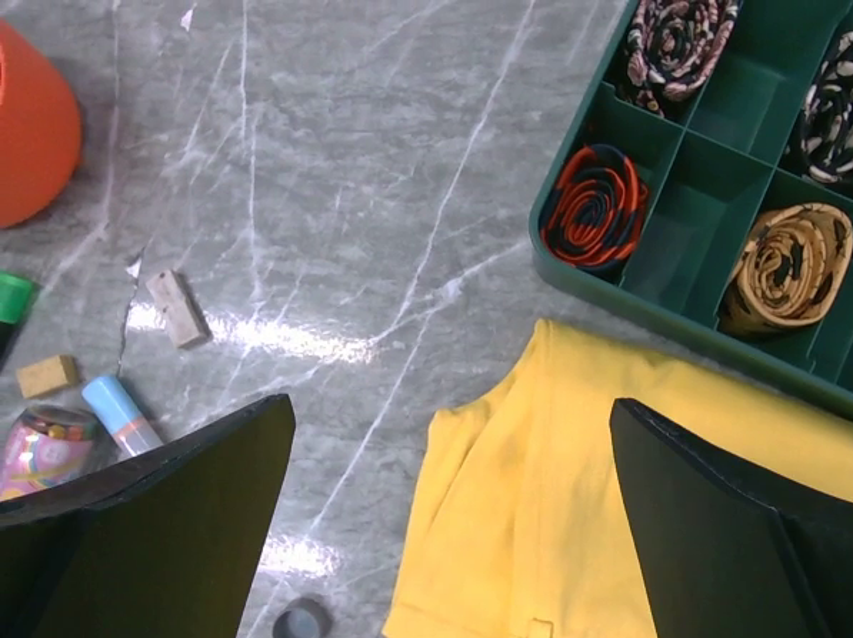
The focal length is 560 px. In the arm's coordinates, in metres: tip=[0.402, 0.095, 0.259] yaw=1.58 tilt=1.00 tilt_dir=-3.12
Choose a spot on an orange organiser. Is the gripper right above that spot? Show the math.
Orange organiser: at (39, 114)
Spot straight below the gripper: (472, 410)
Gap right in the picture ≈ -0.276 m
Gap up in the picture ≈ 0.187 m
Picture right, in the arm's axes = (cos(yaw), sin(yaw)) = (cos(1.58), sin(1.58)) = (-0.009, 1.000)
Picture up, in the arm's axes = (-sin(yaw), cos(yaw)) = (-1.000, -0.009)
Move = gap right × picture right + gap up × picture up = -0.276 × (-0.009, 1.000) + 0.187 × (-1.000, -0.009) = (-0.185, -0.278) m
Target = tip + move = (0.402, 0.095) + (-0.185, -0.278) = (0.217, -0.183) m
Length of the move = √((-0.185)² + (-0.278)²) = 0.334 m
Lined up (within 0.02 m)? 0.334 ≥ 0.02, so no
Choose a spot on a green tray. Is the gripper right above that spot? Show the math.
Green tray: at (709, 170)
Spot straight below the gripper: (472, 410)
Gap right in the picture ≈ 0.158 m
Gap up in the picture ≈ 0.159 m
Picture right, in the arm's axes = (cos(yaw), sin(yaw)) = (cos(1.58), sin(1.58)) = (-0.009, 1.000)
Picture up, in the arm's axes = (-sin(yaw), cos(yaw)) = (-1.000, -0.009)
Move = gap right × picture right + gap up × picture up = 0.158 × (-0.009, 1.000) + 0.159 × (-1.000, -0.009) = (-0.160, 0.157) m
Target = tip + move = (0.402, 0.095) + (-0.160, 0.157) = (0.242, 0.252) m
Length of the move = √((-0.160)² + 0.157²) = 0.224 m
Lined up (within 0.02 m)? 0.224 ≥ 0.02, so no
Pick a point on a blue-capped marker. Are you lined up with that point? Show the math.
Blue-capped marker: at (106, 396)
Spot straight below the gripper: (472, 410)
Gap right in the picture ≈ -0.250 m
Gap up in the picture ≈ 0.008 m
Picture right, in the arm's axes = (cos(yaw), sin(yaw)) = (cos(1.58), sin(1.58)) = (-0.009, 1.000)
Picture up, in the arm's axes = (-sin(yaw), cos(yaw)) = (-1.000, -0.009)
Move = gap right × picture right + gap up × picture up = -0.250 × (-0.009, 1.000) + 0.008 × (-1.000, -0.009) = (-0.006, -0.250) m
Target = tip + move = (0.402, 0.095) + (-0.006, -0.250) = (0.396, -0.155) m
Length of the move = √((-0.006)² + (-0.250)²) = 0.250 m
Lined up (within 0.02 m)? 0.250 ≥ 0.02, so no
